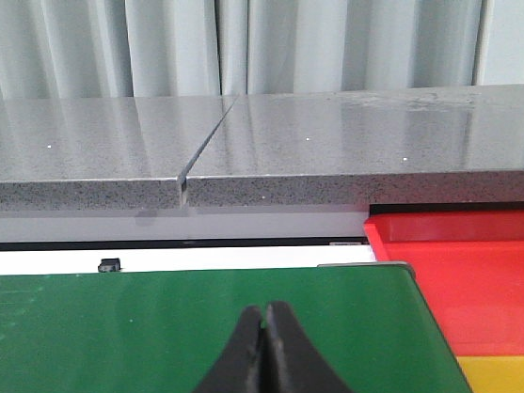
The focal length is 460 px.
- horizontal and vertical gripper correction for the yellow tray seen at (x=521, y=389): Right 18.4 centimeters and down 16.6 centimeters
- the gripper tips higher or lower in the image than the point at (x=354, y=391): Higher
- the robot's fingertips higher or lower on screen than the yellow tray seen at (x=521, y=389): Higher
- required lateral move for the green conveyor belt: Left
